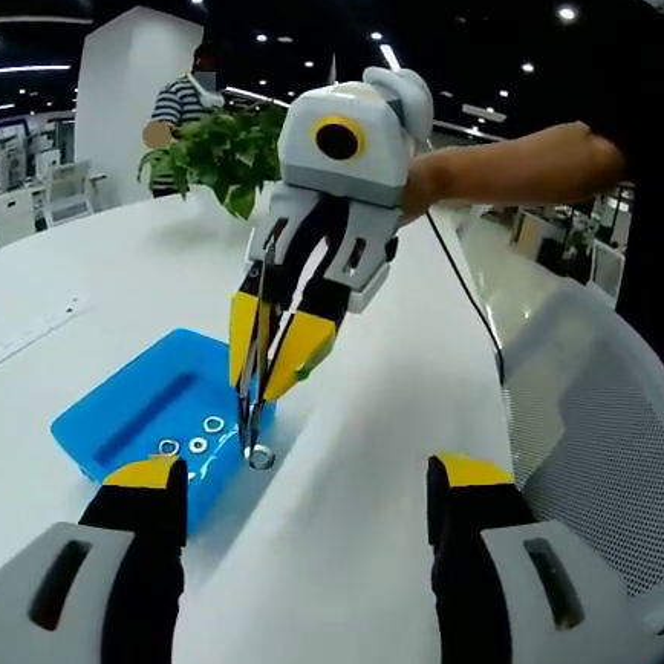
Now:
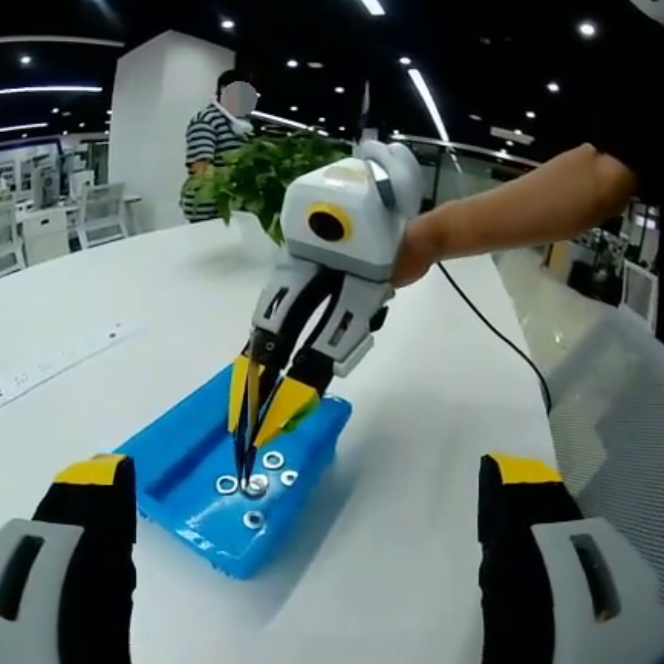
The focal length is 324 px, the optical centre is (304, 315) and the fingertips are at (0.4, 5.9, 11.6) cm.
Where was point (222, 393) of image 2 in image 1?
[166, 358]
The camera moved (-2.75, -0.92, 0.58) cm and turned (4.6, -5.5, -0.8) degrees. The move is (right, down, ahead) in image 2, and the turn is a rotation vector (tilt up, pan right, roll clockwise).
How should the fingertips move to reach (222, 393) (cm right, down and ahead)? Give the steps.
In image 1: (166, 358)
Lens distortion: too large to triangulate
Depth ≈ 28.6 cm
Right of the camera ≈ -7.6 cm
Down from the camera ≈ 7.3 cm
From the fingertips = (right, down, depth) − fingertips = (-7.6, 7.3, 28.6) − (0.4, 5.9, 11.6) = (-8.0, 1.4, 17.0) cm
Between the fingers? no
